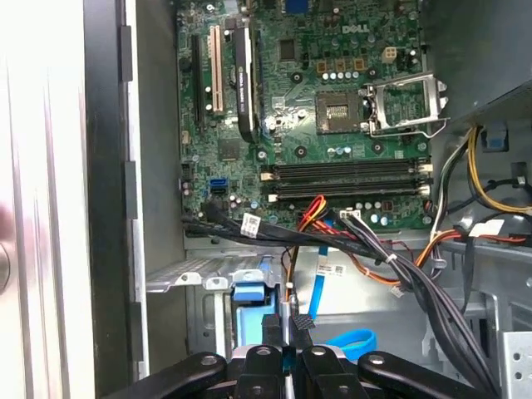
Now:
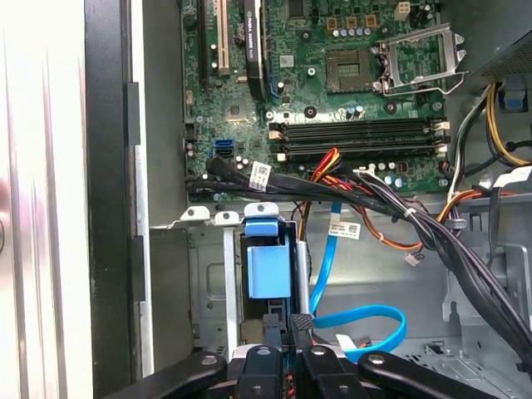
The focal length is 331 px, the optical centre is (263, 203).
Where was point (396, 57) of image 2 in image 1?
[382, 100]
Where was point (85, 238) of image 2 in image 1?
[87, 269]
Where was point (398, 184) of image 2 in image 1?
[384, 223]
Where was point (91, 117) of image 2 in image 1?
[92, 195]
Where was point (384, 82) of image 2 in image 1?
[371, 124]
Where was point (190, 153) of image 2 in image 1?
[186, 192]
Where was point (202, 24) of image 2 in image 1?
[197, 67]
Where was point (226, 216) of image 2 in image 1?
[216, 281]
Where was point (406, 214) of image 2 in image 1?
[387, 260]
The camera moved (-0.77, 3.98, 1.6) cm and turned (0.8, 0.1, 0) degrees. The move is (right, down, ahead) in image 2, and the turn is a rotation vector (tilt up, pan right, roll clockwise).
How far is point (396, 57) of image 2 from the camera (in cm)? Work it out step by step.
Same point in image 1: (382, 100)
Lens distortion: small
Corrected for the turn = (382, 100) rotated by (-0.8, -0.1, 0) degrees = (381, 105)
Shift in y = 105 - 57 = 48 px
Pixels from centre = 105 - 203 = -98 px
Depth = (focal length * move down - pixels from centre * move ahead) / shift = (331 * 3.98 - (-98) * 1.6) / 48 = (1317.38 - (-156.8)) / 48 = 1474.18 / 48 = 30.7 cm
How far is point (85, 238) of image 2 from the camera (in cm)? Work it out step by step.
Same point in image 1: (87, 269)
Lens distortion: small
Corrected for the turn = (87, 269) rotated by (-0.8, -0.1, 0) degrees = (86, 274)
Shift in y = 274 - 238 = 36 px
Pixels from centre = 274 - 203 = 71 px
Depth = (focal length * move down - pixels from centre * move ahead) / shift = (331 * 3.98 - 71 * 1.6) / 36 = (1317.38 - 113.6) / 36 = 1203.78 / 36 = 33.4 cm
